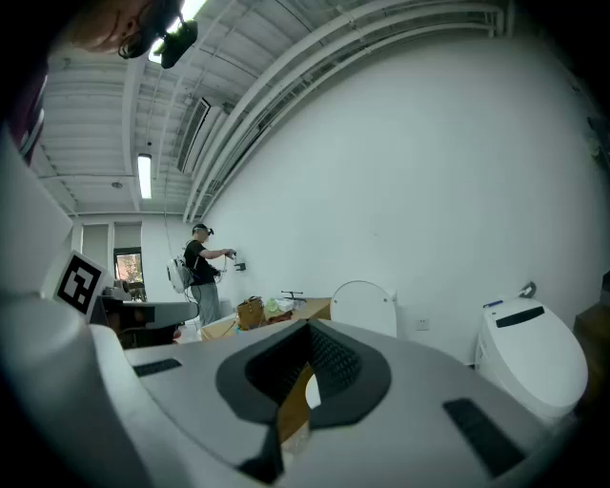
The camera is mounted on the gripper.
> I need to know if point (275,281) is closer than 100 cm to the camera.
No.
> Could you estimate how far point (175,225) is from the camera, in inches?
Approx. 116.9 in.
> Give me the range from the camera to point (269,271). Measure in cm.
Approx. 153.2 cm.
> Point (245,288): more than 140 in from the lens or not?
No.
